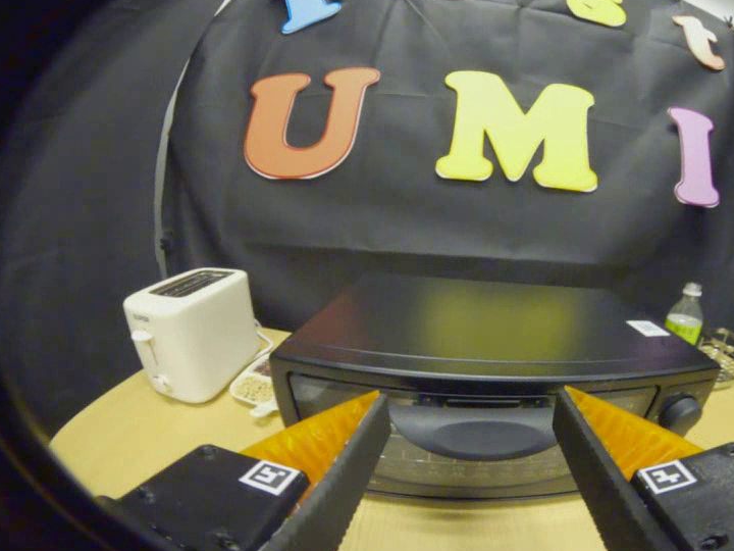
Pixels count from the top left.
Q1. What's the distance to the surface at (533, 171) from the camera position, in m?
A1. 0.560 meters

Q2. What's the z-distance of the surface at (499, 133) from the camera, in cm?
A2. 56.9 centimeters

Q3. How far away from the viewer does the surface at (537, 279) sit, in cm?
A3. 57.5 centimeters

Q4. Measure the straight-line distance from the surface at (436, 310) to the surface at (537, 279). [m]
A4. 0.397 meters

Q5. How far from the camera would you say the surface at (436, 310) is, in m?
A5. 0.283 meters

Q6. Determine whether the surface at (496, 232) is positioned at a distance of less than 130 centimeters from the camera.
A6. yep

